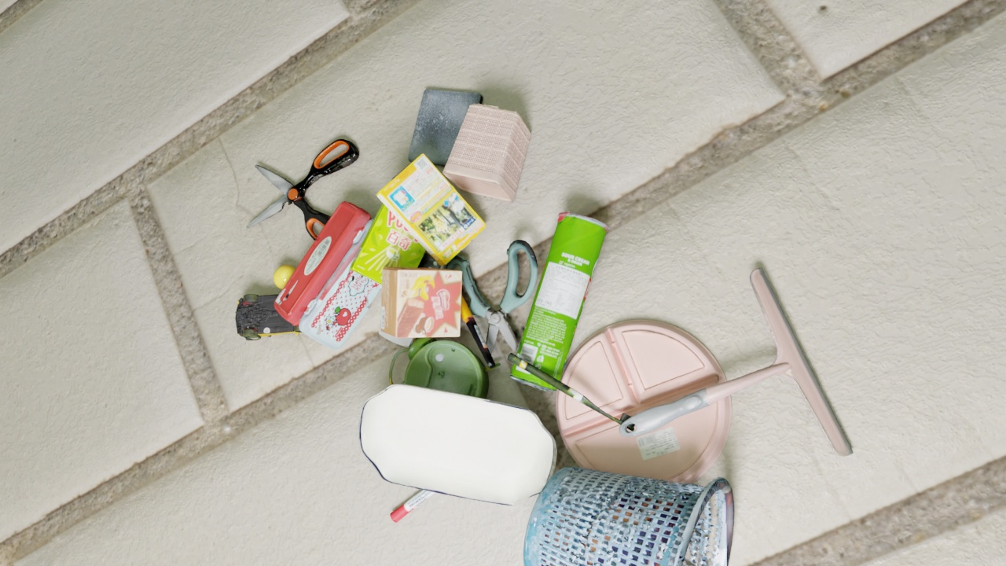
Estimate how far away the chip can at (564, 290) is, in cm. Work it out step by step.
Opposite edges: (585, 216), (531, 385)
Actual size across the view: about 24.0 cm
Size in the image = sqrt((585 - 531)^2 + (385 - 216)^2) = 177 px
Focal length: about 720 px
Distance = focal length * actual size / size in the image = 720 * 24.0 / 177 = 97.6 cm
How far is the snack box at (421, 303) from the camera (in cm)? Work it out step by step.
Opposite edges: (381, 303), (460, 303)
Actual size across the view: about 11.0 cm
Size in the image = 460 - 381 = 79 px
Distance = focal length * actual size / size in the image = 720 * 11.0 / 79 = 100.3 cm
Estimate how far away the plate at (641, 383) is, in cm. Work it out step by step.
Opposite edges: (555, 402), (730, 402)
Actual size across the view: about 22.8 cm
Size in the image = 730 - 555 = 175 px
Distance = focal length * actual size / size in the image = 720 * 22.8 / 175 = 93.8 cm
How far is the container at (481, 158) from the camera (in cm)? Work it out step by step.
Opposite edges: (500, 108), (476, 195)
Actual size across the view: about 12.9 cm
Size in the image = sqrt((500 - 476)^2 + (195 - 108)^2) = 90 px
Distance = focal length * actual size / size in the image = 720 * 12.9 / 90 = 103.2 cm
